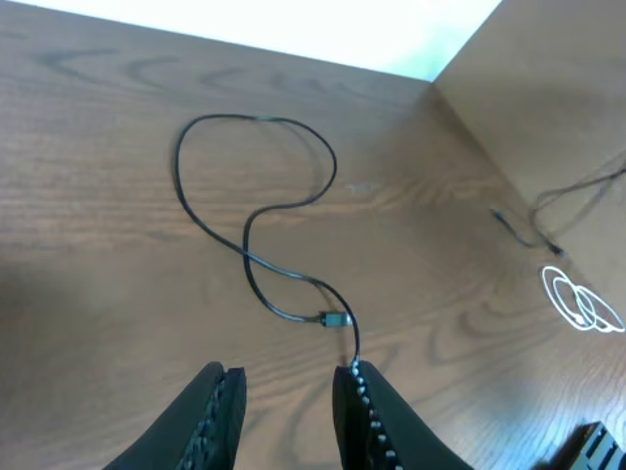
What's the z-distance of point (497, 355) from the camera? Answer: About 0.588 metres.
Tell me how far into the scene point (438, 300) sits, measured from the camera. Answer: About 0.586 metres.
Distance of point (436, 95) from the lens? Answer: About 1.044 metres.
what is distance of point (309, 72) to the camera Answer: About 0.764 metres.
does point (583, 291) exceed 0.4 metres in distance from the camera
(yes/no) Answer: Yes.
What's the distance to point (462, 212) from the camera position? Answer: About 0.770 metres.
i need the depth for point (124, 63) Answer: About 0.514 metres.
